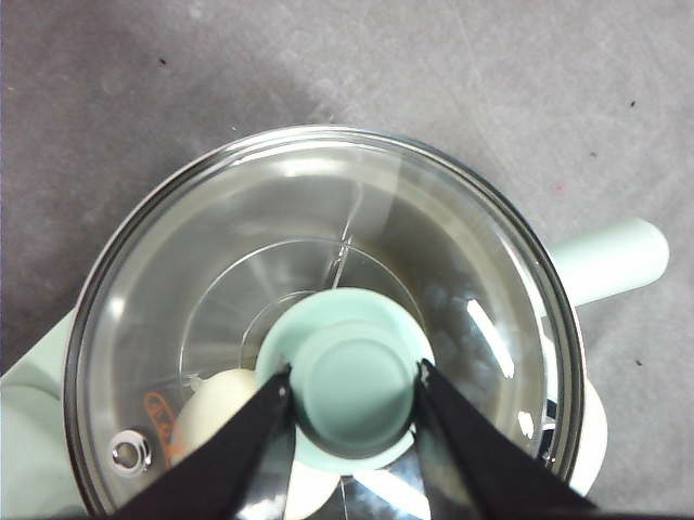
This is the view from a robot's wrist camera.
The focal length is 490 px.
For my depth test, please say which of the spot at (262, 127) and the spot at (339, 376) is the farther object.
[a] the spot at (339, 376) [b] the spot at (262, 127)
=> b
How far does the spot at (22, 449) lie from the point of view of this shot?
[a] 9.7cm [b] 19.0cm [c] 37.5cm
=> b
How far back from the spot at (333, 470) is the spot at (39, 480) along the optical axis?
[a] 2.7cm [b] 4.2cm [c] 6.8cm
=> c
